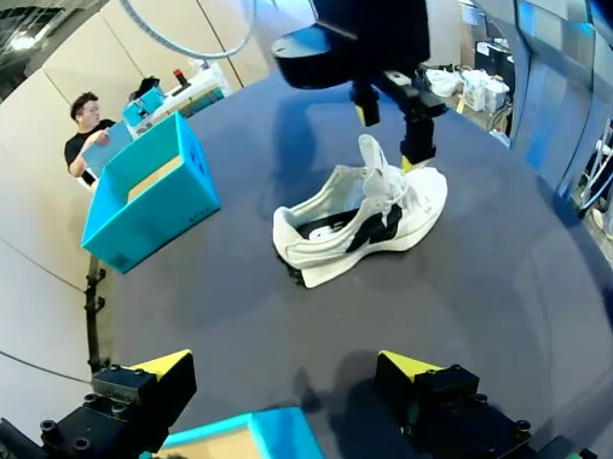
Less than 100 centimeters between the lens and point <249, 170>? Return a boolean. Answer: true
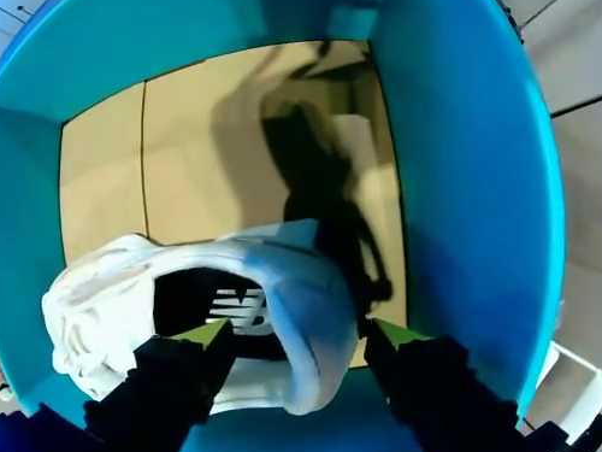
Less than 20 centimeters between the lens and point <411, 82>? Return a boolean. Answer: true
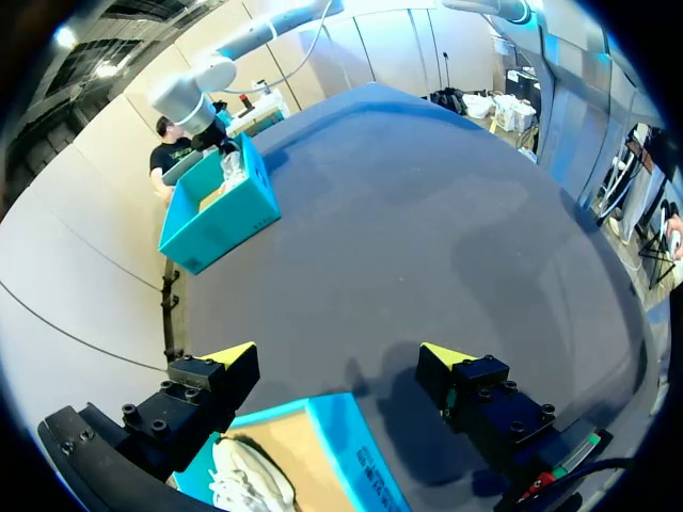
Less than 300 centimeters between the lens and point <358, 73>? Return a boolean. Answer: true
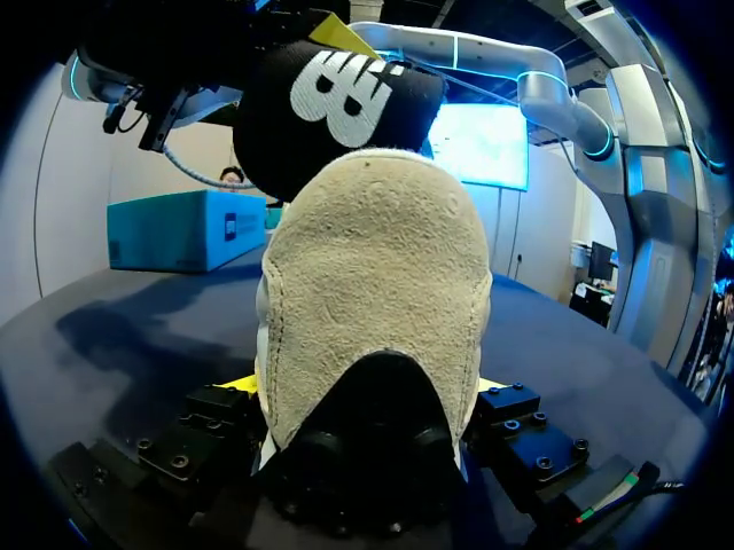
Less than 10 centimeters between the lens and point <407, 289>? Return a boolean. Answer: true
